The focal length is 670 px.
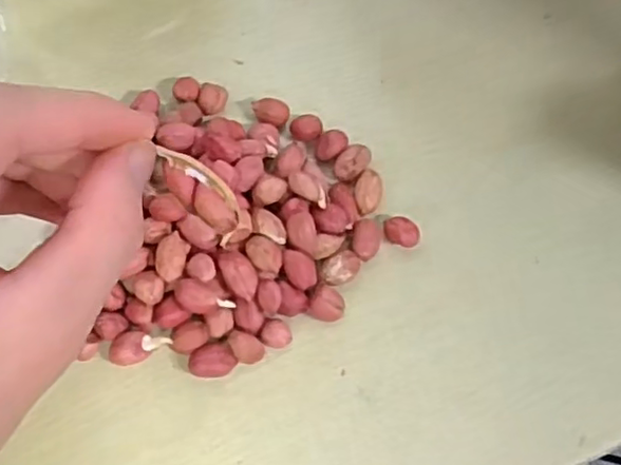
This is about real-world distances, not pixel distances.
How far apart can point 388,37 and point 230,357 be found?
0.143 m

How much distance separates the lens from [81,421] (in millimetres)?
199

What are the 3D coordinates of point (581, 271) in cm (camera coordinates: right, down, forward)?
(9.0, 1.3, 25.1)

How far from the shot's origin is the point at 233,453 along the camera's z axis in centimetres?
20.5

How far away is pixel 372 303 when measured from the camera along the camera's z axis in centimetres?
23.0

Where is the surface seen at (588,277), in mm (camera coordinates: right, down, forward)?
(92, 15, 251)

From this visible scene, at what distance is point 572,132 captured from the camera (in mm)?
269

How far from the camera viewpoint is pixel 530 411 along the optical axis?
0.229m

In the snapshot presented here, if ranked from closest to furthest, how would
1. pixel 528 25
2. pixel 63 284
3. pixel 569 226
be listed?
pixel 63 284 < pixel 569 226 < pixel 528 25

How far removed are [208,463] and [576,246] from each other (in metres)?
0.146

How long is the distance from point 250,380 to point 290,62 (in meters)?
0.122

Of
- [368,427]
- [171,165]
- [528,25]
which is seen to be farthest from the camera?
[528,25]

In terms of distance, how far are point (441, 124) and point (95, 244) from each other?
153mm

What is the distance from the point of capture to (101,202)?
0.498ft

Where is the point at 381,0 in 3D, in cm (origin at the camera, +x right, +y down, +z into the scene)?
(2.7, -9.4, 27.8)

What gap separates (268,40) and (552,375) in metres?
0.154

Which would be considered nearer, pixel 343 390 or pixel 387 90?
pixel 343 390

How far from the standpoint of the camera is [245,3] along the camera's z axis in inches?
10.44

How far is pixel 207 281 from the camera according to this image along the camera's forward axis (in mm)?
210

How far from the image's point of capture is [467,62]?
0.271 m

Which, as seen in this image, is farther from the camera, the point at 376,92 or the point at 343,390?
the point at 376,92

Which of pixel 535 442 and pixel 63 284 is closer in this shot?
pixel 63 284

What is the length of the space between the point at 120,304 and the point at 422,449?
10.3 cm
